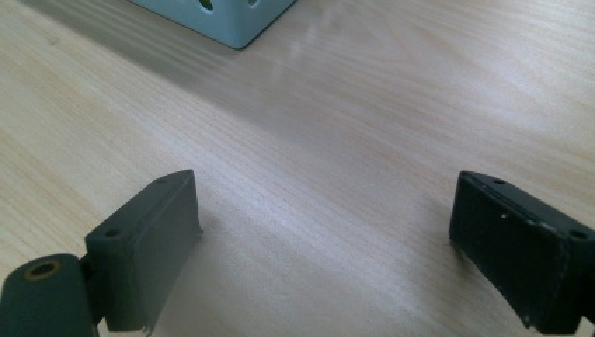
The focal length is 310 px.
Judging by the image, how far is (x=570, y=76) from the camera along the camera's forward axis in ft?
0.476

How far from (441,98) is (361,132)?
0.141ft

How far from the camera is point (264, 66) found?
0.499ft

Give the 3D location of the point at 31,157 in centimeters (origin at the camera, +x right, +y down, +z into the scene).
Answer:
(-11.3, -0.5, 12.9)

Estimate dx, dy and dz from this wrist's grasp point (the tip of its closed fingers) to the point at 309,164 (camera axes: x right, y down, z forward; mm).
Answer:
(-4, -10, 13)

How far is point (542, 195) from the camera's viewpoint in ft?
0.382

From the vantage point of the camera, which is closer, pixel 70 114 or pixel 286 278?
pixel 286 278

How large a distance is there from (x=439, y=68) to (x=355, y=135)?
60 millimetres

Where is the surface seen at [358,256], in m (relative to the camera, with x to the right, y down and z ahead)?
(0.022, 0.031, 0.107)

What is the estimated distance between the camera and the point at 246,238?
111mm

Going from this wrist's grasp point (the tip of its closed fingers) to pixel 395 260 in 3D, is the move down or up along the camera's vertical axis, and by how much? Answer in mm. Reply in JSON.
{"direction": "down", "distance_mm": 24}

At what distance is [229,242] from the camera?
0.361 feet

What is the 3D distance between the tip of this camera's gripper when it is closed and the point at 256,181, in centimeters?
2.7

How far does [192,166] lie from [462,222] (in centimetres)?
10.0

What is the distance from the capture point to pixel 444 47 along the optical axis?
0.157 m

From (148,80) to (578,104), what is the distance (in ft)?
0.664

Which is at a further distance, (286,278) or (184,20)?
(184,20)

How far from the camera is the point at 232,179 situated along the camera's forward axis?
123 mm

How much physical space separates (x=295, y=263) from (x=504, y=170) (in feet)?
0.301

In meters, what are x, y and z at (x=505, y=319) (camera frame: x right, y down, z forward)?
(0.065, 0.047, 0.094)

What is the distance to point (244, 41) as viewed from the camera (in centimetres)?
15.7

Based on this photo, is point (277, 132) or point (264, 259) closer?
point (264, 259)

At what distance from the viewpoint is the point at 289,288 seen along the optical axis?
0.102 m

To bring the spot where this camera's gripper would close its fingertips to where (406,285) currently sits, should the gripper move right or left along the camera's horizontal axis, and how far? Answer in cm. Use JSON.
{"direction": "right", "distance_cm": 2.8}

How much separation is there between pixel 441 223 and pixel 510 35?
0.118m
